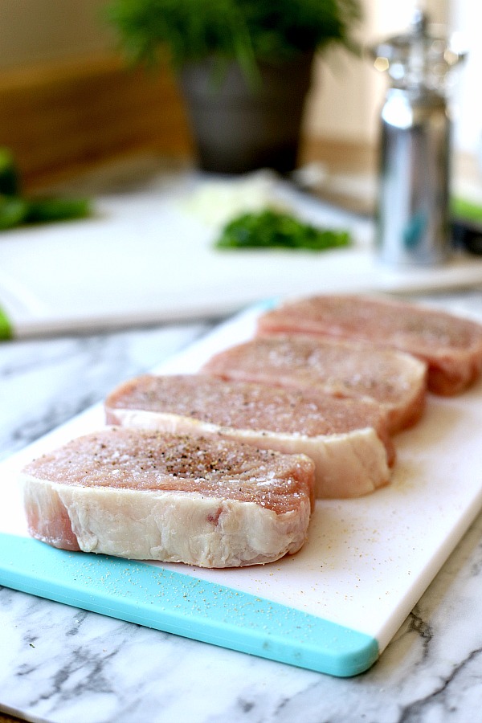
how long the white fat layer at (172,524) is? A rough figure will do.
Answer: 115 millimetres
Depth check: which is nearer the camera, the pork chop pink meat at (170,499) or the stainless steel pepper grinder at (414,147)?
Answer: The pork chop pink meat
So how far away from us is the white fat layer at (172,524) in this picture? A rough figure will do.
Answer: 557 millimetres
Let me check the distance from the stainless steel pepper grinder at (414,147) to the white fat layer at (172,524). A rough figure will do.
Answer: 344 millimetres
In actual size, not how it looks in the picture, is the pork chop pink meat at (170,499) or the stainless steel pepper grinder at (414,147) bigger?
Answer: The stainless steel pepper grinder
